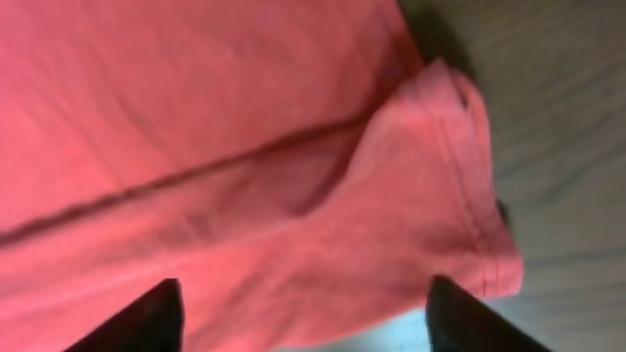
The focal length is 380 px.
What's the z-distance of the spot at (342, 215) from the camera? roughly 20.9 centimetres
Give me the depth of the spot at (605, 317). roughly 22.0 centimetres
In this picture, how far from the camera is the spot at (525, 64)? roughly 16.8 centimetres
For this image, determine the depth of the spot at (307, 83). roughly 18.1 centimetres
What is the true 3D distance from the spot at (307, 83) to the spot at (29, 28)? roughly 14.2 centimetres
If I'm looking through this camera, how far away is the spot at (256, 131)? roughly 19.4 centimetres
If I'm looking through this camera, how far away is the spot at (233, 202)? roughly 21.0 centimetres
distance from camera to the spot at (29, 28)? roughly 18.2 centimetres
